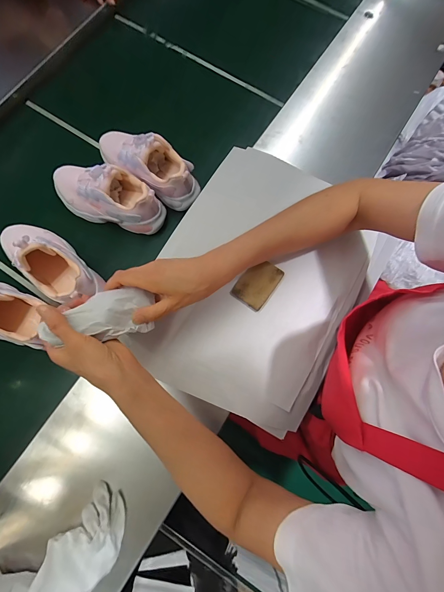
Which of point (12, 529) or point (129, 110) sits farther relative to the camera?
point (129, 110)

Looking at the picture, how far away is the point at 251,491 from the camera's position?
1.078 ft

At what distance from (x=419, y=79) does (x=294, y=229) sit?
54.7 centimetres

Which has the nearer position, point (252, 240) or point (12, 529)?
point (252, 240)

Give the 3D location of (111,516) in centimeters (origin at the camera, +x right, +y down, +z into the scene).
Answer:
(-15.9, 31.7, 41.4)

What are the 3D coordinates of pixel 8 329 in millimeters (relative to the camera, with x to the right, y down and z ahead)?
(-333, 52, 447)

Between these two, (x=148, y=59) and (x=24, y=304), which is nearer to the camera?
(x=24, y=304)

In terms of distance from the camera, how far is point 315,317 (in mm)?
435

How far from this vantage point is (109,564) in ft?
1.29

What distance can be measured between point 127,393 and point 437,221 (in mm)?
362

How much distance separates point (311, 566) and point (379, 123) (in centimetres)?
71.8

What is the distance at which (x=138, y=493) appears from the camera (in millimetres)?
750

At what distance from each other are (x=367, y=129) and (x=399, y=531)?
65.7 cm

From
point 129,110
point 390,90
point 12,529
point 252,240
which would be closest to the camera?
point 252,240

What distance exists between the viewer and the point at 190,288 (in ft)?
1.15

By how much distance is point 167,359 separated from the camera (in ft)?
1.36

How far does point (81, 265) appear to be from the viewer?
1.600ft

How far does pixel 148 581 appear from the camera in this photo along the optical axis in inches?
27.47

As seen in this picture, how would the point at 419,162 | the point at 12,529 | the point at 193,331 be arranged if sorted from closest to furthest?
the point at 193,331
the point at 12,529
the point at 419,162

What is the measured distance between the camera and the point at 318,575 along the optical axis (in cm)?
21.2

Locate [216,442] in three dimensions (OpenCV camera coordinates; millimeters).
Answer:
(-7, 180, 353)

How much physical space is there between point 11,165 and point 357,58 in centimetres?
77.0

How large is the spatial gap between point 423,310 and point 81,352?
347mm
